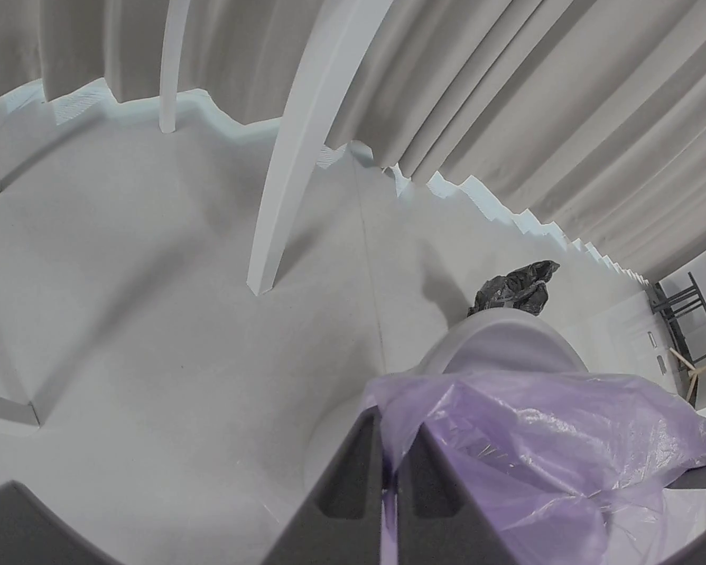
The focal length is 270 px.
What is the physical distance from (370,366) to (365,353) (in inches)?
0.75

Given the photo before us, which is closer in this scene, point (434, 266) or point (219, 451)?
point (219, 451)

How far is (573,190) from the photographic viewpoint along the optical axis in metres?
0.693

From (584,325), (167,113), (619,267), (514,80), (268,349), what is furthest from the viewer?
(619,267)

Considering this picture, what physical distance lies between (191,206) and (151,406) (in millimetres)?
277

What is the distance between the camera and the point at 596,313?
2.619ft

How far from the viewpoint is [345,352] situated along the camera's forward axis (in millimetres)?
369

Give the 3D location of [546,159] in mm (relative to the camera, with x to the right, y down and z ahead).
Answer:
(533, -342, 606)

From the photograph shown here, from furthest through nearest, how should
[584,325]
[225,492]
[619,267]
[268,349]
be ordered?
[619,267]
[584,325]
[268,349]
[225,492]

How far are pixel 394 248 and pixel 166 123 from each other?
487 mm

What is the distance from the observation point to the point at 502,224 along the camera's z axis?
0.765 m

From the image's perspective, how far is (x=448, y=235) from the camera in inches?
23.81

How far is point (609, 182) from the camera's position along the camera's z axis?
2.271ft

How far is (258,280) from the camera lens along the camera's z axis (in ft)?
1.061

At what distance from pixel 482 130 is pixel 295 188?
1.828ft

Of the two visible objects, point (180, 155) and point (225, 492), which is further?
point (180, 155)

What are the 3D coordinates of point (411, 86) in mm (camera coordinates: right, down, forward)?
(107, -376, 444)

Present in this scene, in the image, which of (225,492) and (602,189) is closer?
(225,492)

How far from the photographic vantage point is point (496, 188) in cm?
73.9

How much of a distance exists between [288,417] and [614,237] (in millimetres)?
1588

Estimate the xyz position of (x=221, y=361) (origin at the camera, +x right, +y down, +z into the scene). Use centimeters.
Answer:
(-15.3, 9.2, 30.0)

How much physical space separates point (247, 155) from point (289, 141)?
14.36 inches

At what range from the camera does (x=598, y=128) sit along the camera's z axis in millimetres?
474
